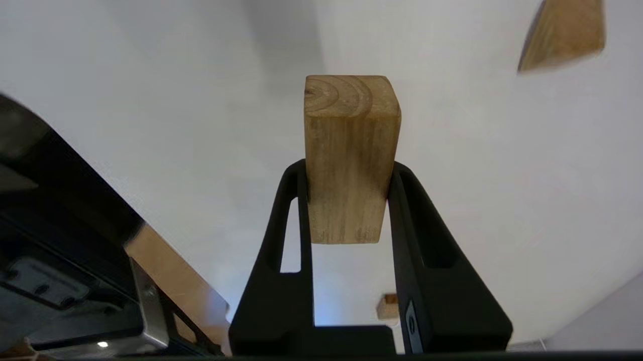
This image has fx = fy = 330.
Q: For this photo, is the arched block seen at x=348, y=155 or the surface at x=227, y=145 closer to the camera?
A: arched block seen at x=348, y=155
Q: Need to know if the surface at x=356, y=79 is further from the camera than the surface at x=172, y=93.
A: no
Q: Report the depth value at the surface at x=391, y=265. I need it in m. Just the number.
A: 0.372
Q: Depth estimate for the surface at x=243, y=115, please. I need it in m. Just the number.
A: 0.199
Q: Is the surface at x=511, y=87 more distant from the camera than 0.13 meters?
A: yes
